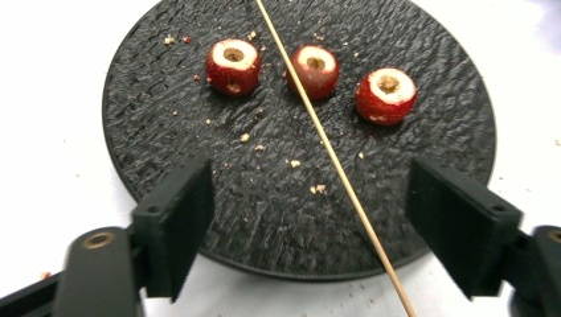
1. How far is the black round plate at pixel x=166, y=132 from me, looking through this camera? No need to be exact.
about 14 cm
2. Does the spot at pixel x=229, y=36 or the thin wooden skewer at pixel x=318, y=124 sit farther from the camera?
the spot at pixel x=229, y=36
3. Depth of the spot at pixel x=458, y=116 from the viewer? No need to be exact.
about 16 cm
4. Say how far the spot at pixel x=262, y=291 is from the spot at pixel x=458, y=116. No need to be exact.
about 14 cm
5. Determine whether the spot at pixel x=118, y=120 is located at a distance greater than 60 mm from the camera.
yes
